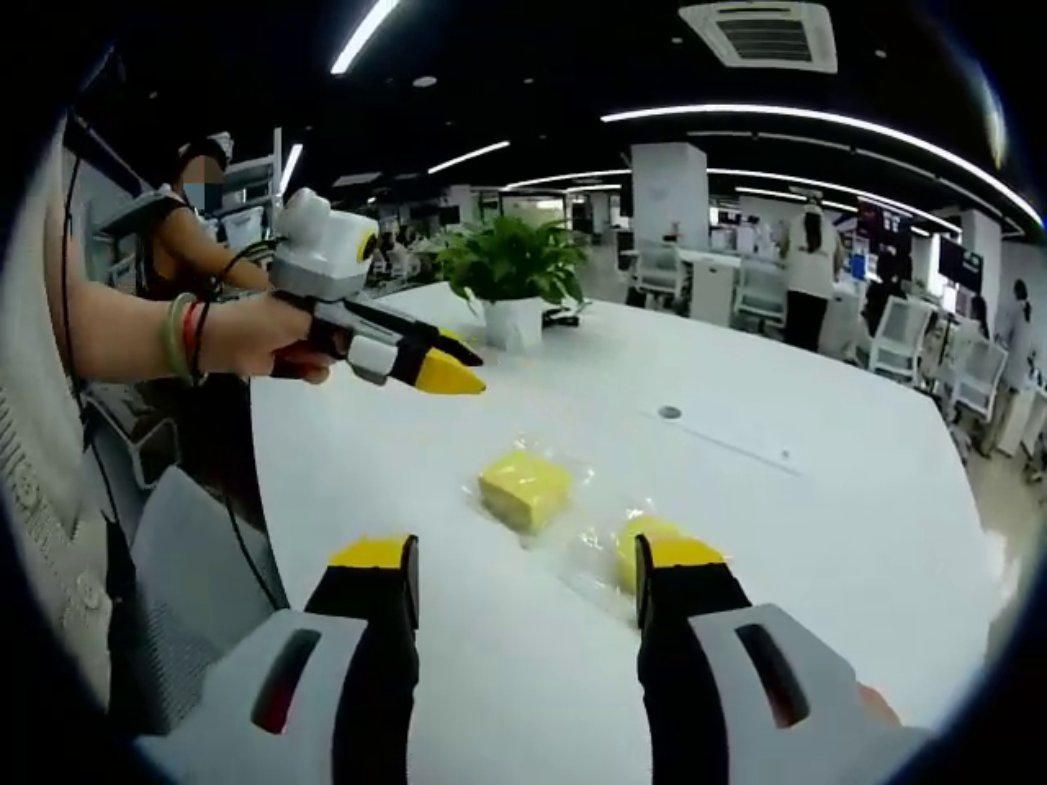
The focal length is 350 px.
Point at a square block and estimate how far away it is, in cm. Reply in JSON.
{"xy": [529, 488], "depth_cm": 36.9}
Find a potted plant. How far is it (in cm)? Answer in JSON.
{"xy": [516, 270], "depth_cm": 75.1}
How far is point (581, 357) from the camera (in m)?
0.80
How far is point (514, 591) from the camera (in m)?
0.29
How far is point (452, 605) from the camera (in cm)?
27.7
